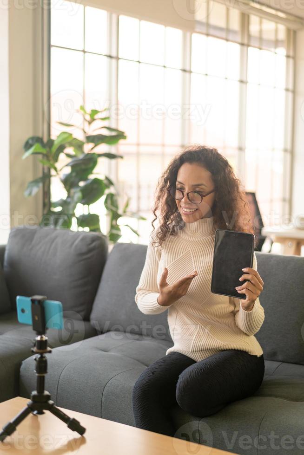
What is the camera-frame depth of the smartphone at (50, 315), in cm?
125.5
